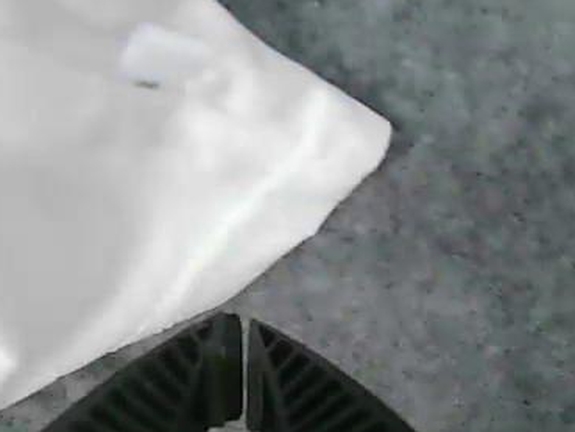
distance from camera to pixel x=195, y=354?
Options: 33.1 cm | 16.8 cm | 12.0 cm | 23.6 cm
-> 12.0 cm
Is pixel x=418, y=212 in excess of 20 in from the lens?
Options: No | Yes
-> No
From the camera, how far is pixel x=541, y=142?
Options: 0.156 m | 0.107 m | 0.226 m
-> 0.156 m
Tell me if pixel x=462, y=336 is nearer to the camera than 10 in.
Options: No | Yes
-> Yes
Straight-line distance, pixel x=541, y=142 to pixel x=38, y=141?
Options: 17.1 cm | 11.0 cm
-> 11.0 cm
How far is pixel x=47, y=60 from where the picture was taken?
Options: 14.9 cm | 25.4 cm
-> 14.9 cm
